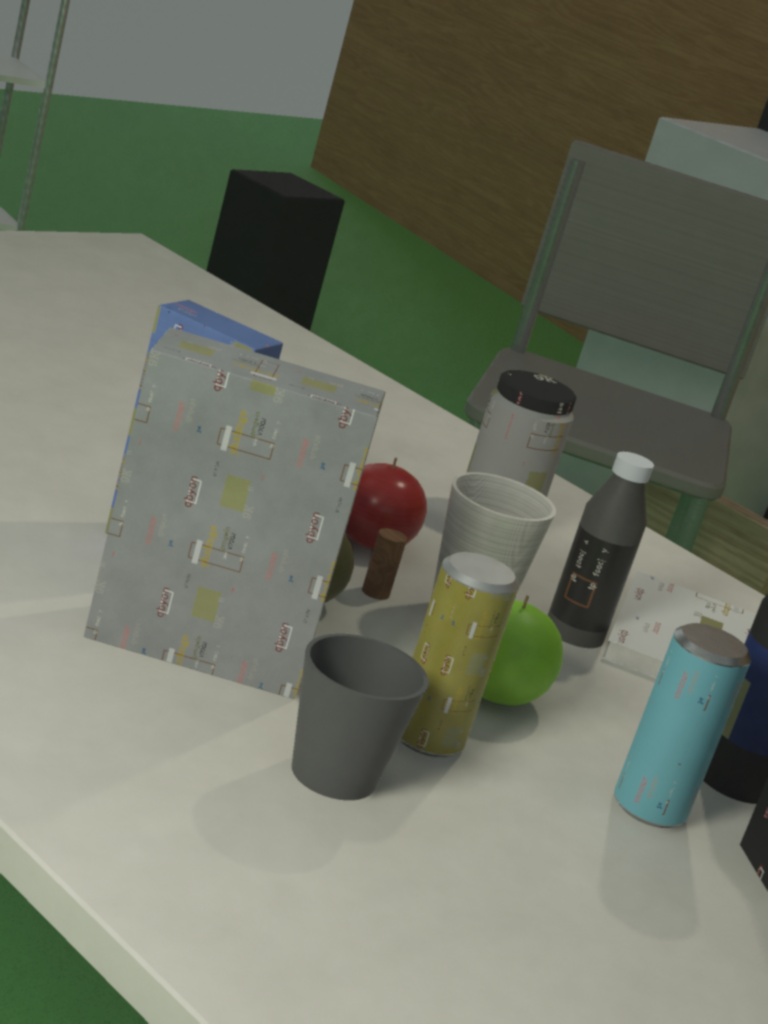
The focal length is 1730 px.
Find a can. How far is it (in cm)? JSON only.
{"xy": [681, 724], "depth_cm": 113.3}
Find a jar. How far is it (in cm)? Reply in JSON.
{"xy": [524, 429], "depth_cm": 152.4}
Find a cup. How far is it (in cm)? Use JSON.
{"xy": [351, 721], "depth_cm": 105.7}
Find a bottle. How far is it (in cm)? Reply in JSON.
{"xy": [602, 554], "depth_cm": 136.7}
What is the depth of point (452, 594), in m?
1.127
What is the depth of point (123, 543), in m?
1.161
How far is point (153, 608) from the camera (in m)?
1.176
